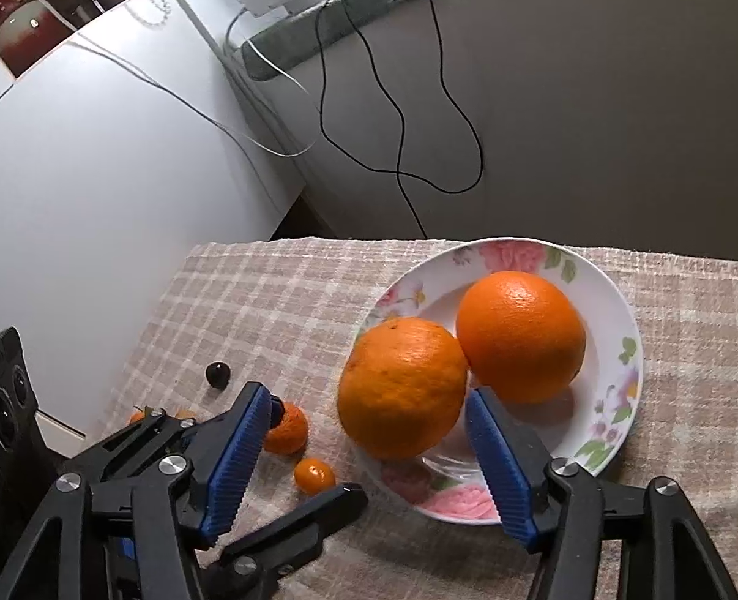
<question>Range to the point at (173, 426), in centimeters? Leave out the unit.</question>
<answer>16.1</answer>
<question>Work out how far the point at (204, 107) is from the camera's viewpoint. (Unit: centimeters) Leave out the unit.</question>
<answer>52.8</answer>
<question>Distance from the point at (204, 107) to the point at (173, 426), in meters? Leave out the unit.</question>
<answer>0.559</answer>
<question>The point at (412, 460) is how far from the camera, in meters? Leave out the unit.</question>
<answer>0.194</answer>
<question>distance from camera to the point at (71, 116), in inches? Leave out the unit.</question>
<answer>13.7</answer>
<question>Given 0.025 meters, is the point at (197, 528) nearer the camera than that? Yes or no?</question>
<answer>no</answer>
